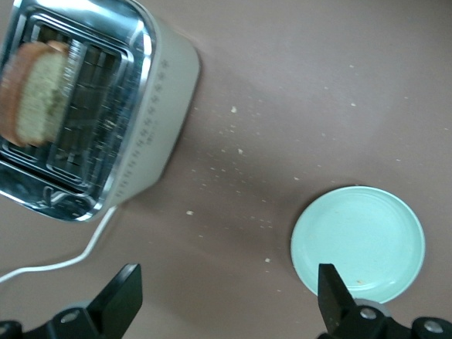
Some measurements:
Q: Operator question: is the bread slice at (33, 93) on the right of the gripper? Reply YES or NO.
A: NO
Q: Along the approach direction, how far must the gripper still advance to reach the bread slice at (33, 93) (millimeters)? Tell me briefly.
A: About 118 mm.
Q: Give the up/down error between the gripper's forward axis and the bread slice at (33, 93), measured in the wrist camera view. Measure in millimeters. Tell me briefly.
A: Should be 111 mm up.
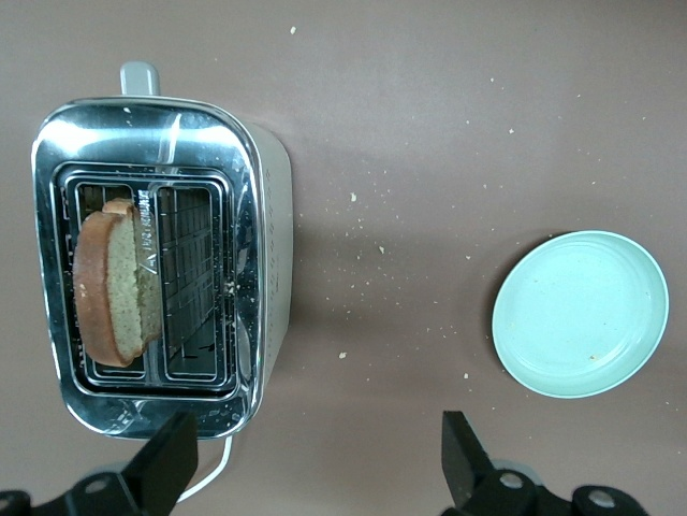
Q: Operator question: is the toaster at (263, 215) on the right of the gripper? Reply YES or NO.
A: NO
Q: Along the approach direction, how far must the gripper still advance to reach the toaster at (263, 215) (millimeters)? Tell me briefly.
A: About 126 mm.
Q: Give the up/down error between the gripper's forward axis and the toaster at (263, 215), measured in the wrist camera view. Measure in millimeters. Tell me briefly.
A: Should be 83 mm up.
